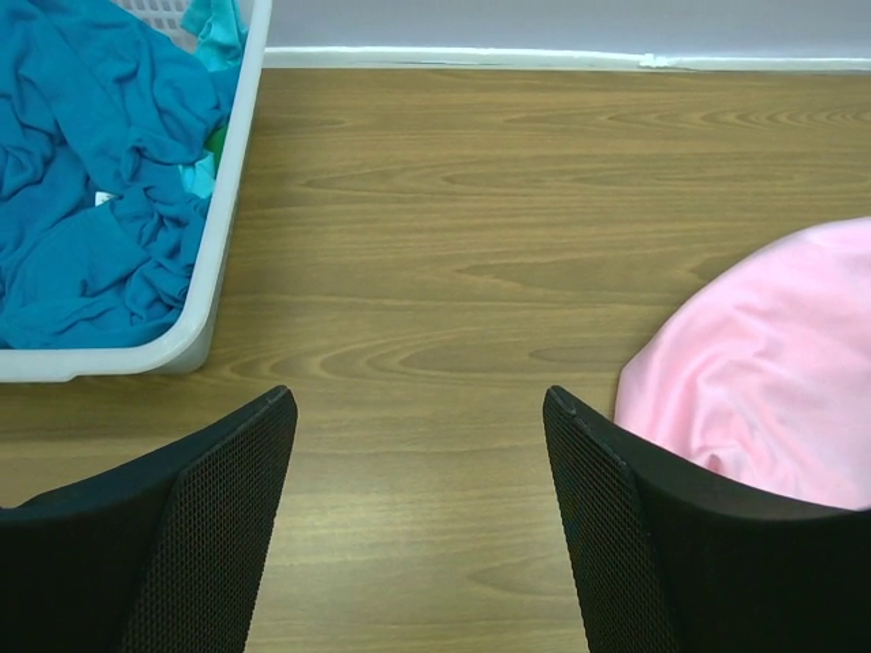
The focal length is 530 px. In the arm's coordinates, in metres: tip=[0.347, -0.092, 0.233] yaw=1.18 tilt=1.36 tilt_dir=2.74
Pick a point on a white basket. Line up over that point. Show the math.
White basket: at (180, 350)
Where the gripper would land: (412, 519)
Error right in the picture: about -0.122 m
Error up in the picture: about 0.067 m
Picture right, in the arm's axes = (cos(yaw), sin(yaw)) = (cos(1.18), sin(1.18)) = (0.381, 0.925)
Picture up, in the arm's axes = (-sin(yaw), cos(yaw)) = (-0.925, 0.381)
Move = error right * picture right + error up * picture up = -0.122 * (0.381, 0.925) + 0.067 * (-0.925, 0.381) = (-0.108, -0.087) m
Target = tip + move = (0.347, -0.092) + (-0.108, -0.087) = (0.239, -0.179) m
Length of the move = sqrt((-0.108)^2 + (-0.087)^2) = 0.139 m
Lined up before moving (within 0.02 m)? 0.139 >= 0.02, so no
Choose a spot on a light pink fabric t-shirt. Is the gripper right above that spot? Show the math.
Light pink fabric t-shirt: at (751, 384)
Where the gripper would land: (412, 519)
Error right in the picture: about 0.242 m
Error up in the picture: about 0.090 m
Picture right, in the arm's axes = (cos(yaw), sin(yaw)) = (cos(1.18), sin(1.18)) = (0.381, 0.925)
Picture up, in the arm's axes = (-sin(yaw), cos(yaw)) = (-0.925, 0.381)
Move = error right * picture right + error up * picture up = 0.242 * (0.381, 0.925) + 0.090 * (-0.925, 0.381) = (0.009, 0.258) m
Target = tip + move = (0.347, -0.092) + (0.009, 0.258) = (0.356, 0.166) m
Length of the move = sqrt(0.009^2 + 0.258^2) = 0.258 m
Lined up (within 0.02 m)? 0.258 >= 0.02, so no
